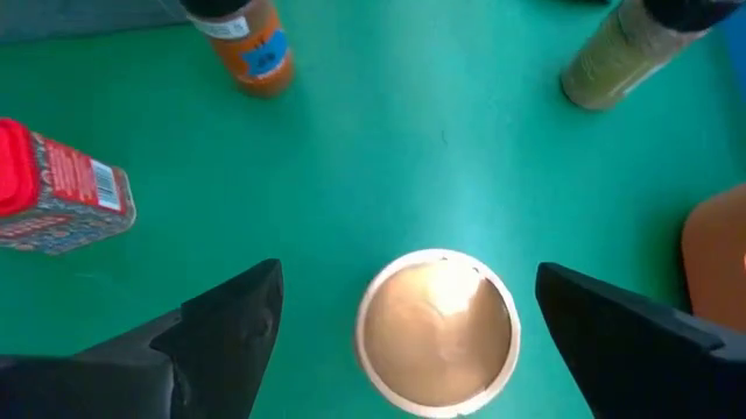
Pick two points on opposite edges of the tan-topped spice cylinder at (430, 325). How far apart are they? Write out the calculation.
True size ≈ 5.8 cm
Edges: (379, 274), (497, 392)
Size in pixels = sqrt((497 - 379)^2 + (392 - 274)^2) = 167 px
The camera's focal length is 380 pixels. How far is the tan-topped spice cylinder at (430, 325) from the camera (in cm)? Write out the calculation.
Distance from the camera = focal length * true size / size in pixels = 380 * 5.8 / 167 = 13.2 cm
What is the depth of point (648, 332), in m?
0.068
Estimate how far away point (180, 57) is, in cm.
27.8
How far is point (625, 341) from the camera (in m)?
0.074
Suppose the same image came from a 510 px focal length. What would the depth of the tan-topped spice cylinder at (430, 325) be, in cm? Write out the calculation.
Distance from the camera = focal length * true size / size in pixels = 510 * 5.8 / 167 = 17.7 cm
